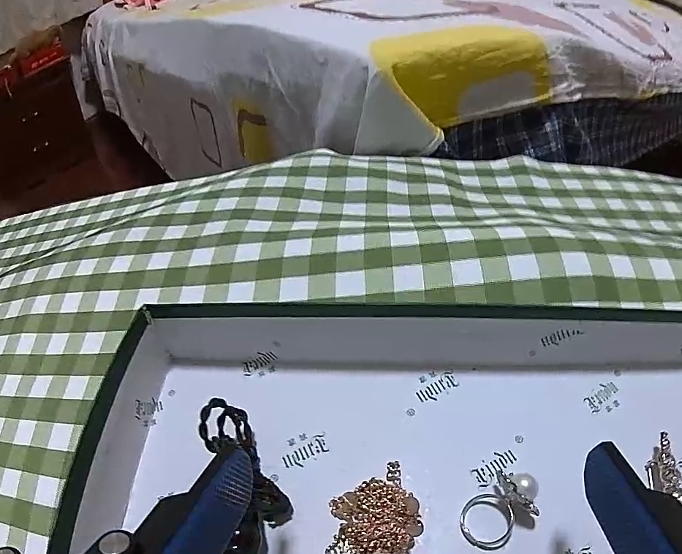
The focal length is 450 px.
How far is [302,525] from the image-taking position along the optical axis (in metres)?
0.141

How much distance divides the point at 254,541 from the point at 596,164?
66.7 cm

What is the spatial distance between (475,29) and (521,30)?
59 millimetres

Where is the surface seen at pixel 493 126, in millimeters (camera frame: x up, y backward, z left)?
(153, -415, -146)

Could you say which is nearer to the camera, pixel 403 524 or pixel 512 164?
pixel 403 524

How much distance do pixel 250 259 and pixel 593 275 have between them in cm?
18.2

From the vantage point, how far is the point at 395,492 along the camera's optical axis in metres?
0.143

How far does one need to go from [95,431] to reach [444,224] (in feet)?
0.687

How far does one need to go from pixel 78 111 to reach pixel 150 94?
103.5 cm

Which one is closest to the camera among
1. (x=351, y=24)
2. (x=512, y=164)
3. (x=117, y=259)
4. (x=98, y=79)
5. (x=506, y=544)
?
(x=506, y=544)

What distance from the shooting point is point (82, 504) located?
12.7 centimetres

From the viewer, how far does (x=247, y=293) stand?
23.2 centimetres

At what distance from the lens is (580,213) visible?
293mm

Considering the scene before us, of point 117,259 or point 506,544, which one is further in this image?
point 117,259

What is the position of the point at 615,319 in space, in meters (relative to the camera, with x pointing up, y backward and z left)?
(-0.015, -0.157, -0.110)

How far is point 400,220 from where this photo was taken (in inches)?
10.87

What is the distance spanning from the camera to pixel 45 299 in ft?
0.819

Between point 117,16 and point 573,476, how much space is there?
1.794 meters

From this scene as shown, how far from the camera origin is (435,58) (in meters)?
0.349

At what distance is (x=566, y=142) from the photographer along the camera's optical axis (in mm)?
481

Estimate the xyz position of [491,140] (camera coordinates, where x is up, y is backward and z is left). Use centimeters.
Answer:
(14.1, -42.3, -14.6)

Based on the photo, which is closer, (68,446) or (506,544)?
(506,544)

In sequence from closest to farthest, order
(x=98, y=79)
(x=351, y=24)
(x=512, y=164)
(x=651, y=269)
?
(x=651, y=269), (x=512, y=164), (x=351, y=24), (x=98, y=79)
